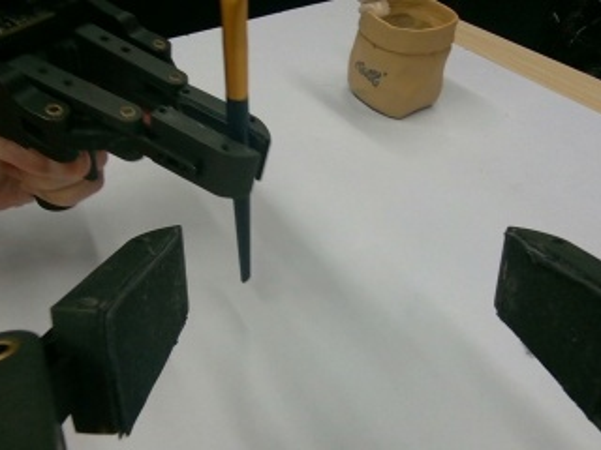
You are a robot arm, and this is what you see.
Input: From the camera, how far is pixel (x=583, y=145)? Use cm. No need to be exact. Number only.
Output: 32
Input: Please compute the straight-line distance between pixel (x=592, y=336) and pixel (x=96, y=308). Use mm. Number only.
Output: 80
